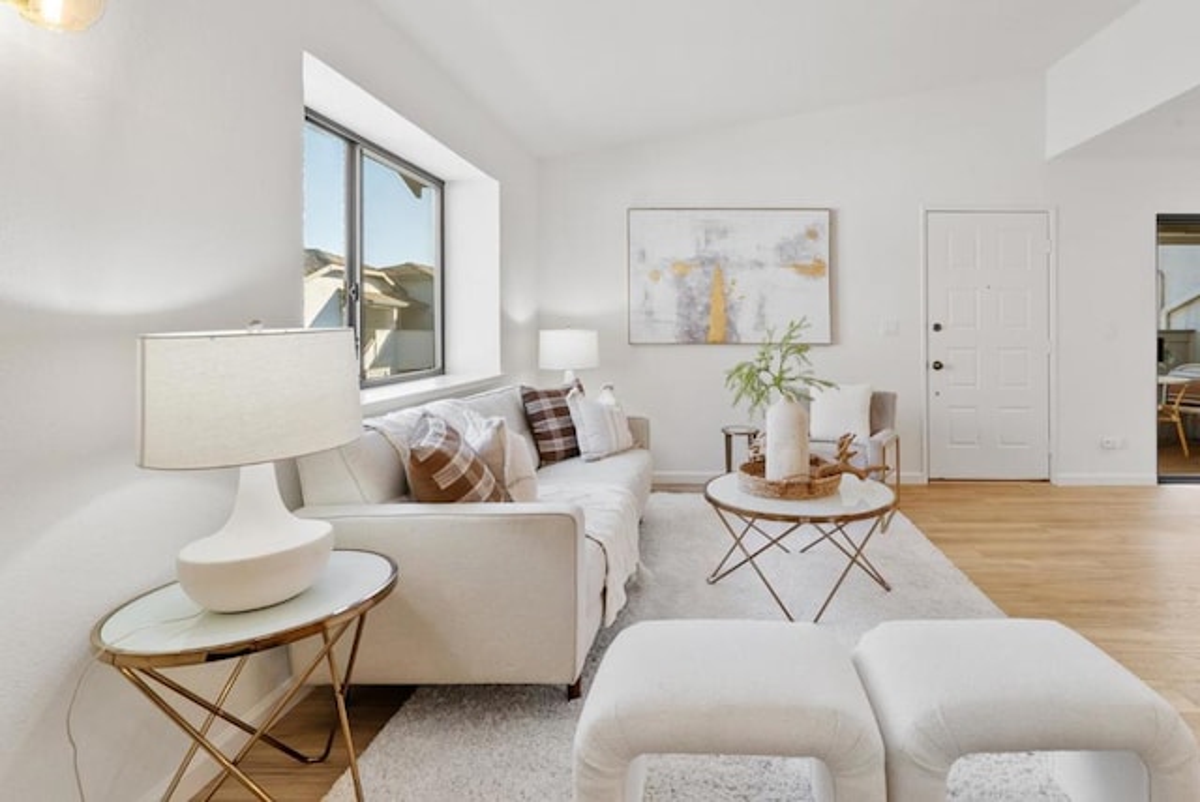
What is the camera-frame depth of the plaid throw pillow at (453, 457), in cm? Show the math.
Edge pixels: (408, 483), (504, 483)
Actual size parallel to the image plane: about 30.0 cm
Size in pixels = 504 - 408 = 96 px
Focal length: about 690 px
Depth = focal length * actual size / size in pixels = 690 * 30.0 / 96 = 215.6 cm
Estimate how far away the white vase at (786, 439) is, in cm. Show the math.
Edge pixels: (786, 399), (785, 481)
Actual size parallel to the image plane: about 32.4 cm
Size in pixels = sqrt((786 - 785)^2 + (481 - 399)^2) = 82 px
Depth = focal length * actual size / size in pixels = 690 * 32.4 / 82 = 272.6 cm
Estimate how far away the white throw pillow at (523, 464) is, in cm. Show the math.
Edge pixels: (518, 432), (522, 502)
Actual size parallel to the image plane: about 24.6 cm
Size in pixels = sqrt((522 - 518)^2 + (502 - 432)^2) = 70 px
Depth = focal length * actual size / size in pixels = 690 * 24.6 / 70 = 242.5 cm
